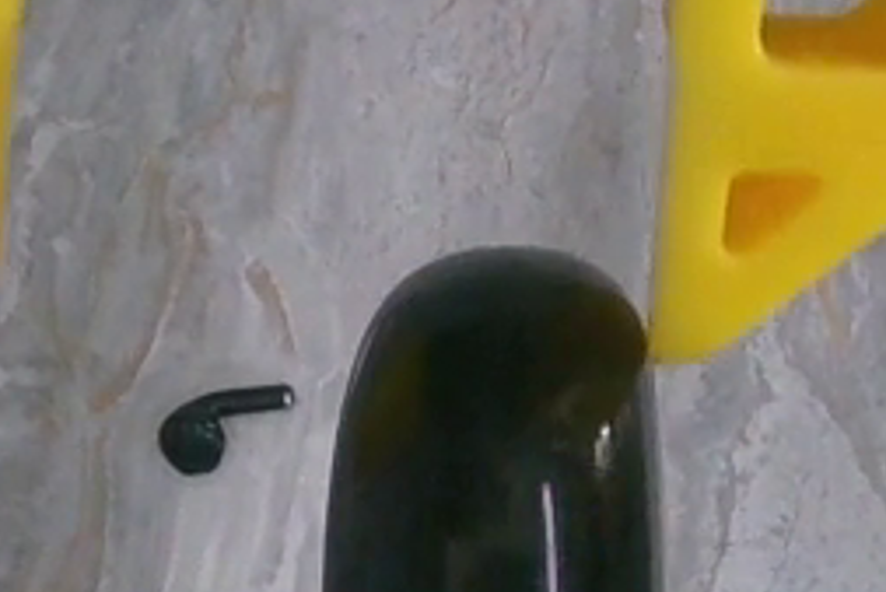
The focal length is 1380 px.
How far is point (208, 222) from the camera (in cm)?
34.0
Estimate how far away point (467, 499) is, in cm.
7.5
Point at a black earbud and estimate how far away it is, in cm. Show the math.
Location: (190, 436)
Edges: (167, 461), (259, 386)
Size in the image = √((259 - 167)² + (461 - 386)²) = 119 px
Actual size ≈ 2.8 cm
Depth = focal length · actual size / size in the image = 1380 · 2.8 / 119 = 32.5 cm
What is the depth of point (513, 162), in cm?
33.5
